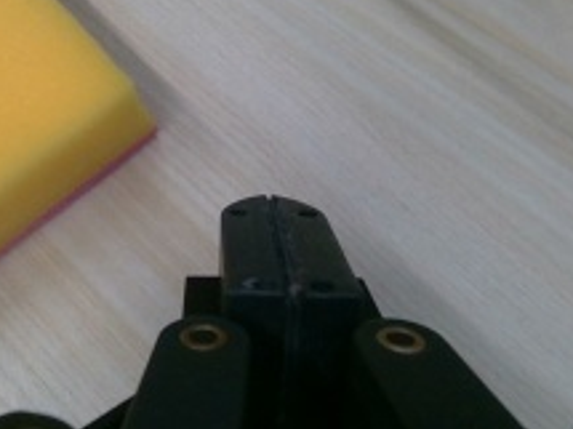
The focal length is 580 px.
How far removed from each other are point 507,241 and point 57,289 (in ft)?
0.355

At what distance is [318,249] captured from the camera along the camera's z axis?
9.0 cm

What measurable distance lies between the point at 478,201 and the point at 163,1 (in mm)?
97

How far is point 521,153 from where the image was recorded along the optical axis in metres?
0.151

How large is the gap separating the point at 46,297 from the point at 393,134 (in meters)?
0.094

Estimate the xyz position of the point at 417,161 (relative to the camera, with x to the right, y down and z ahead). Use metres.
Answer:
(0.032, -0.013, 0.148)

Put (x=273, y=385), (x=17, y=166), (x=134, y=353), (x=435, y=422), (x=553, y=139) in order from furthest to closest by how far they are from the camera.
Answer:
1. (x=553, y=139)
2. (x=134, y=353)
3. (x=17, y=166)
4. (x=273, y=385)
5. (x=435, y=422)

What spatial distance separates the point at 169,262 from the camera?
138 millimetres

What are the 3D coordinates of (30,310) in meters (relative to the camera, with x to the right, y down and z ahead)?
(-0.061, 0.023, 0.132)

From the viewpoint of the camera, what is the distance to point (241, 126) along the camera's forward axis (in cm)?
14.7

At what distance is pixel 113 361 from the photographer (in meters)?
0.131

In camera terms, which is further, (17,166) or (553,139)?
(553,139)

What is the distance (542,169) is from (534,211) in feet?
0.037

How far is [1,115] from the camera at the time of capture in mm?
113

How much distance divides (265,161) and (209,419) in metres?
0.094

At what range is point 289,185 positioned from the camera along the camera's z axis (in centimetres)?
14.5

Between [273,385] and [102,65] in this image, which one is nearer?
[273,385]

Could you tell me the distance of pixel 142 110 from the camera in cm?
12.8

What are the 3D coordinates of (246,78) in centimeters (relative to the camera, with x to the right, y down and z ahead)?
(-1.1, -3.6, 15.1)

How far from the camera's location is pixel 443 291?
141mm

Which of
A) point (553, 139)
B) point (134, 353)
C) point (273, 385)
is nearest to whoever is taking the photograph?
point (273, 385)

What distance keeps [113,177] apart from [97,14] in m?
0.048

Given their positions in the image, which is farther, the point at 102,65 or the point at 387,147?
the point at 387,147
